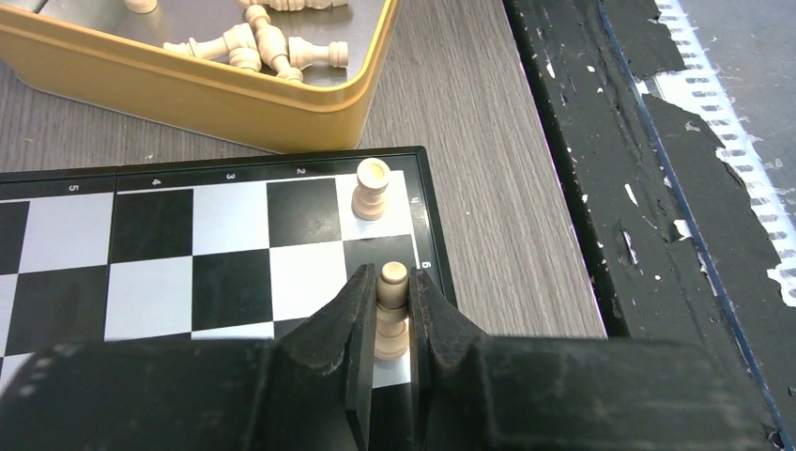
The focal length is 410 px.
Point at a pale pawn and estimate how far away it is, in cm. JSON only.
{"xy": [308, 54], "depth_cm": 21.3}
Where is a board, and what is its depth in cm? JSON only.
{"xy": [200, 249], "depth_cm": 17.2}
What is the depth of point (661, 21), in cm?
28.3
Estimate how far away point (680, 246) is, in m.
0.223
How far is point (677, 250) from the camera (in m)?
0.222
